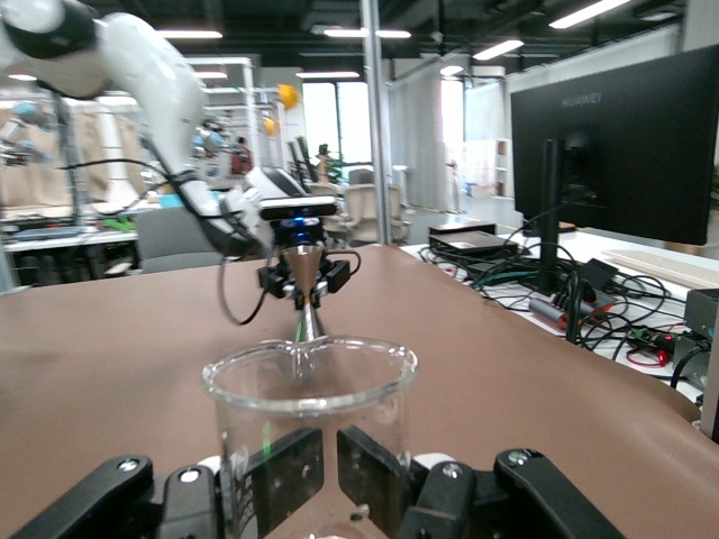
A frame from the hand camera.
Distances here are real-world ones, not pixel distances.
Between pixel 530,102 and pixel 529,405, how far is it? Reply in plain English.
Straight line: 80.8 cm.
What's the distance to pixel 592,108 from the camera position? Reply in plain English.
Its depth is about 87.6 cm.
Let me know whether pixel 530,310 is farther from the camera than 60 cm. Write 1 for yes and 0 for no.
1
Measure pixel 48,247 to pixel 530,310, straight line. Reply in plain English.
About 237.9 cm apart.
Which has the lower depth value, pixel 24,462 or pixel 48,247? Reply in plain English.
Pretty sure it's pixel 24,462.
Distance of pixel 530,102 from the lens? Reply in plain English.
The camera is 106.1 cm from pixel 530,102.
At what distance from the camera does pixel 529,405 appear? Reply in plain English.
53.9 cm from the camera.
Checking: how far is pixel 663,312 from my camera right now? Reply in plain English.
Depth: 79.3 cm.
